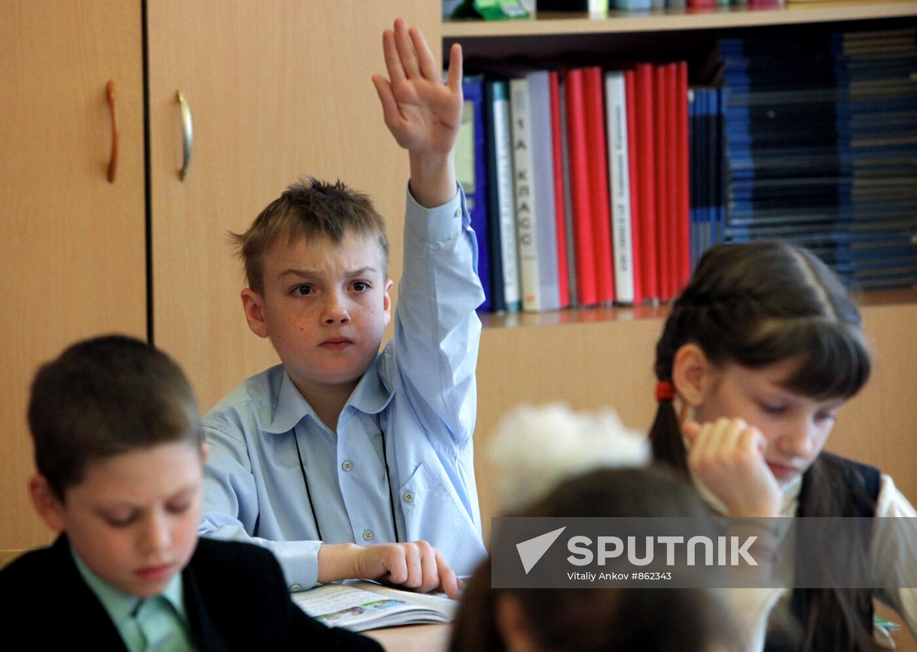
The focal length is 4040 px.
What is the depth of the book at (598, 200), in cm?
526.1
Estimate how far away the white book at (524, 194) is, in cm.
525.7
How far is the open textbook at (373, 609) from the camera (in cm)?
458.6
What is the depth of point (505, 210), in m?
5.25
